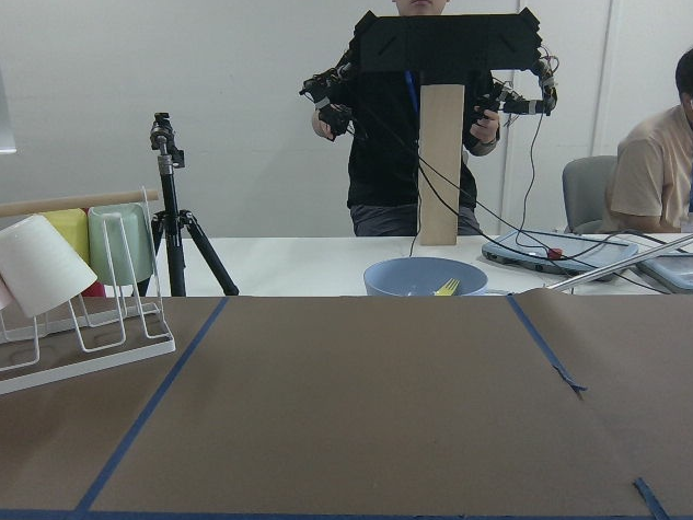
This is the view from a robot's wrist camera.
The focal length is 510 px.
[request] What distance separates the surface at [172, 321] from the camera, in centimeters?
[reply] Around 64.9cm.
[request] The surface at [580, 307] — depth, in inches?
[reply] Around 26.5in.
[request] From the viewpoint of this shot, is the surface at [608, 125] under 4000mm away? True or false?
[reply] True.
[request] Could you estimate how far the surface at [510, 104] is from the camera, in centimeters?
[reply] Around 133.3cm.
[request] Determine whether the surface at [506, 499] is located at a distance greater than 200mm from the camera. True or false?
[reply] True.
